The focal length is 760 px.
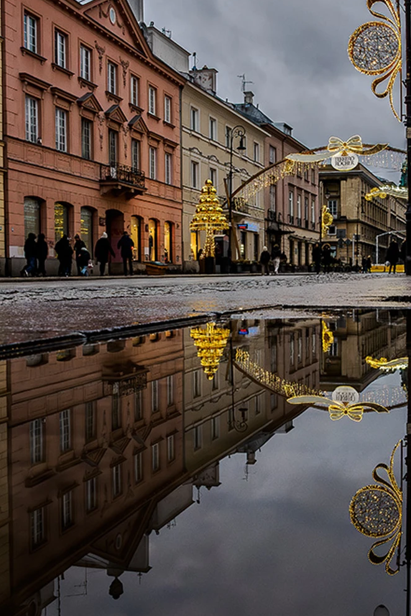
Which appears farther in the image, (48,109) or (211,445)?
(48,109)

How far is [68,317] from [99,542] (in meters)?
5.40

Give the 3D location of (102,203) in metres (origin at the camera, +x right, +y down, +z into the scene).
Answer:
(-4.77, -4.86, 35.08)

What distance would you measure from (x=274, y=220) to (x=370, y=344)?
193 ft

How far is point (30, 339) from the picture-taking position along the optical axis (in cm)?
448

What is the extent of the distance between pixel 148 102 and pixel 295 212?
3138cm

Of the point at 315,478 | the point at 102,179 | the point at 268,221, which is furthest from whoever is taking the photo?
the point at 268,221

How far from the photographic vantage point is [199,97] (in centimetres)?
4611

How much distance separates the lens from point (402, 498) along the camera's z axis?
146cm

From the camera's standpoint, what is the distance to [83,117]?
33625 millimetres

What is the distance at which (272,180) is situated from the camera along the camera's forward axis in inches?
1337

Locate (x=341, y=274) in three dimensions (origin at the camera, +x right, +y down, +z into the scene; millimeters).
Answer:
(7244, -1802, 40347)

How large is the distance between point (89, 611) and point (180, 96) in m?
44.8

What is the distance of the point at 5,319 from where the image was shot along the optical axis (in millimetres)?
6418

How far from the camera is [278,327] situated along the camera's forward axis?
5.63m

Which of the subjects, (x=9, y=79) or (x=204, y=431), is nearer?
(x=204, y=431)

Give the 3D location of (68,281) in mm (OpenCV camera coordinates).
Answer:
(-3657, -703, 20250)

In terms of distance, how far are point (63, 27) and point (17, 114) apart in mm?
5730

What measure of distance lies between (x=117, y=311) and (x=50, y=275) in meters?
22.7

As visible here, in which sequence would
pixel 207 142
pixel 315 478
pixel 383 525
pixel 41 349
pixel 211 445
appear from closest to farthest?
pixel 383 525, pixel 315 478, pixel 211 445, pixel 41 349, pixel 207 142

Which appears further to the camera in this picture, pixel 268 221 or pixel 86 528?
pixel 268 221

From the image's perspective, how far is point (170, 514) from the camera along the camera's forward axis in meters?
1.40

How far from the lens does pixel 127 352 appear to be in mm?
4150
